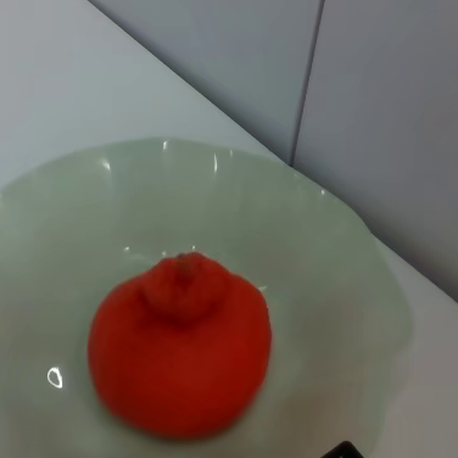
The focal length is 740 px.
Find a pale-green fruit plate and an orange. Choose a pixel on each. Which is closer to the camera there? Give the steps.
Pale-green fruit plate: pixel (20, 247), depth ≈ 37.4 cm
Orange: pixel (180, 345), depth ≈ 31.8 cm
Compare the depths: 31.8 < 37.4
Answer: orange
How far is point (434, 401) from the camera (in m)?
0.365
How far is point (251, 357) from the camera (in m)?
0.325
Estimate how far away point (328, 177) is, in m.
0.470
